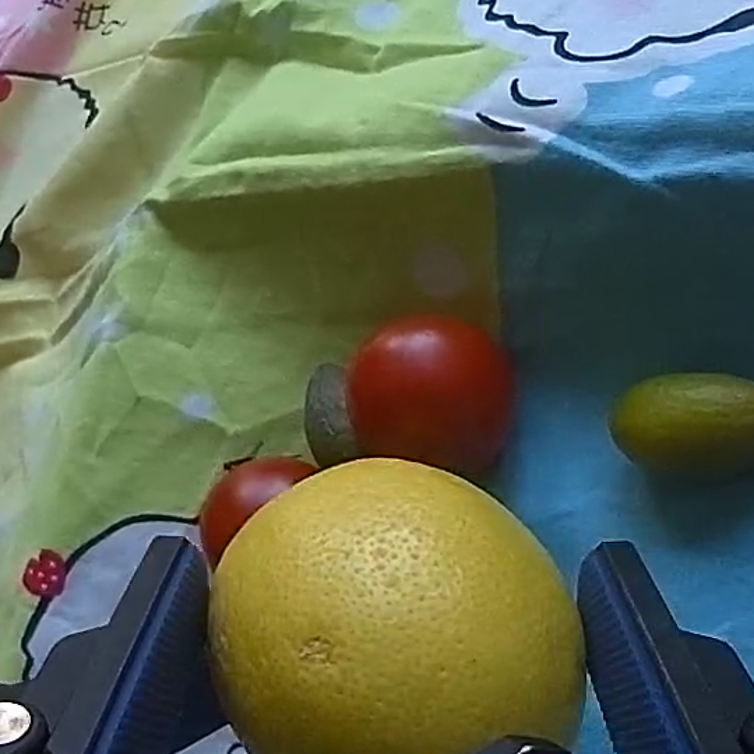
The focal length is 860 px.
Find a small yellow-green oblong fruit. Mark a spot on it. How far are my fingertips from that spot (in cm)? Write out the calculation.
Where the fingertips would meet: pixel (401, 577), depth ~ 12.9 cm
Small yellow-green oblong fruit: pixel (703, 426), depth ~ 13.6 cm
Ahead = object depth - fingertip depth = 13.6 - 12.9 = 0.7 cm
Right of the fingertips ~ 5.0 cm
Down from the fingertips ~ -2.2 cm
Total distance = sqrt(ahead**2 + right**2 + down**2) = sqrt(0.7**2 + 5.0**2 + (-2.2)**2) = 5.5 cm
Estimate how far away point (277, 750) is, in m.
0.106
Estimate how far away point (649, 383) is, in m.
0.145
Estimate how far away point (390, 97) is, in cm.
18.4
